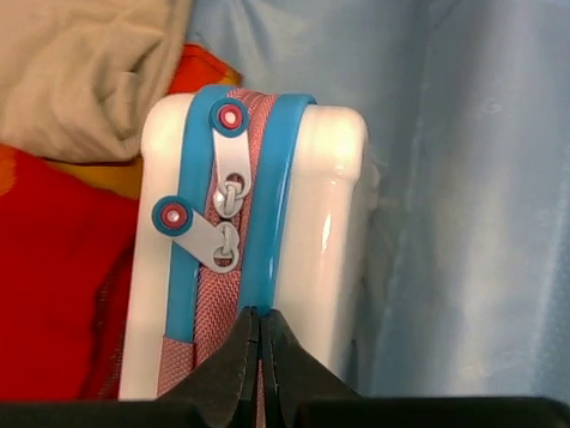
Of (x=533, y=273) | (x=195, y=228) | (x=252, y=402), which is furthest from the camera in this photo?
(x=533, y=273)

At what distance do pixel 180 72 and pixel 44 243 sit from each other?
0.362ft

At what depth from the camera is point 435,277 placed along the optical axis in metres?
0.184

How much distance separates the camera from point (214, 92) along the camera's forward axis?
0.158 m

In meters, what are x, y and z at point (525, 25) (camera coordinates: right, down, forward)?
(0.089, -0.069, 0.181)

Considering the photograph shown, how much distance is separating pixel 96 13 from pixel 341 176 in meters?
0.175

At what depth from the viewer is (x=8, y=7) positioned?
0.236 m

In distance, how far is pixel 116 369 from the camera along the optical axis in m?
0.212

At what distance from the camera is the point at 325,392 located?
8.0 centimetres

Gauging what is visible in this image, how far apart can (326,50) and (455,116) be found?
4.89 inches

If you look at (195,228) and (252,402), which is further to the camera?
(195,228)

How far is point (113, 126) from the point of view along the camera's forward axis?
219mm

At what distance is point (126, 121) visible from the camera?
221 mm

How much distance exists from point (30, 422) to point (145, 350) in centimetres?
12.6

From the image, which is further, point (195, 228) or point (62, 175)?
point (62, 175)

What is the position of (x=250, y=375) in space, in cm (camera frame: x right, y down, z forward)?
(-0.7, 3.1, 8.9)

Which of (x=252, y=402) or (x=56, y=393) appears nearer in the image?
(x=252, y=402)

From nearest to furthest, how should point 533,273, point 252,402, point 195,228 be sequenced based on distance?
point 252,402 < point 195,228 < point 533,273

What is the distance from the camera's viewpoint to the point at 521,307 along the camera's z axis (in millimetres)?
179

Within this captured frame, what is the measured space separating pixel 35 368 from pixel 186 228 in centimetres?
11.5

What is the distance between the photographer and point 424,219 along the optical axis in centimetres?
19.9

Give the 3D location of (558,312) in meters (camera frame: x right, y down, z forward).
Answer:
(0.103, 0.037, 0.178)
